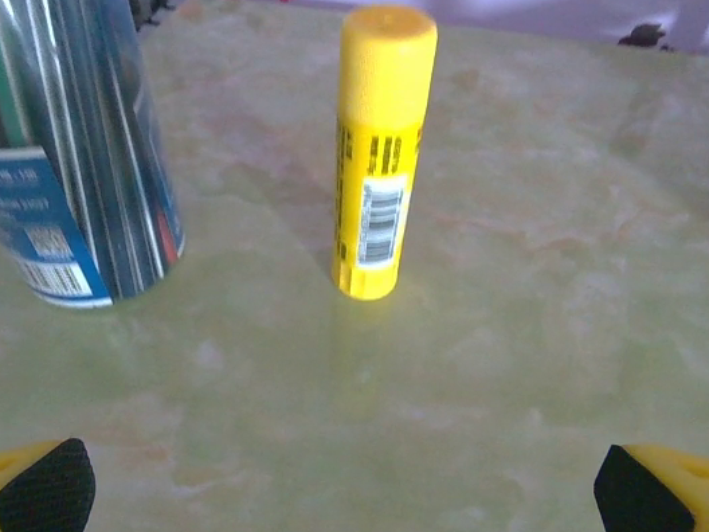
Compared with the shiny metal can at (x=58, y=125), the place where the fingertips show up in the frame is lower.
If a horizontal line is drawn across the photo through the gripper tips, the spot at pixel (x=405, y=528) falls below it.
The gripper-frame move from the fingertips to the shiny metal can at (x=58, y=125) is 8 cm left, 4 cm up and 8 cm forward.
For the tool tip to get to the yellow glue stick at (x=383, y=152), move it 1 cm right, 3 cm up and 9 cm forward.
